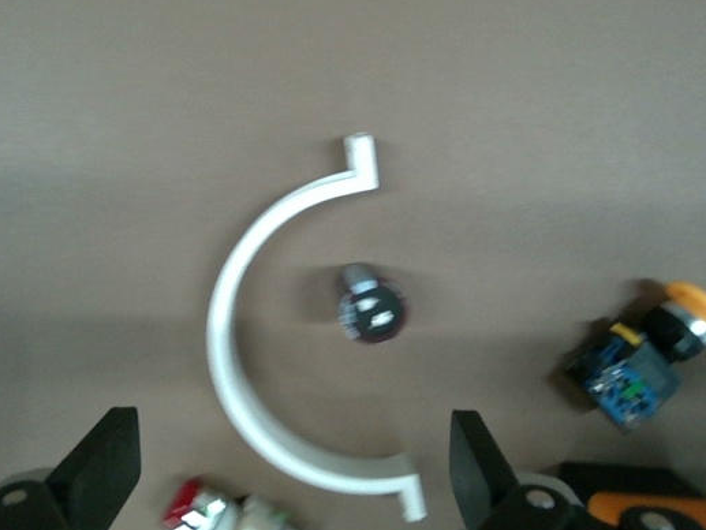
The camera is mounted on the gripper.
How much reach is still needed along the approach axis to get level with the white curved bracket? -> 0.099 m
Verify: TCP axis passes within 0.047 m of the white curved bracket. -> No
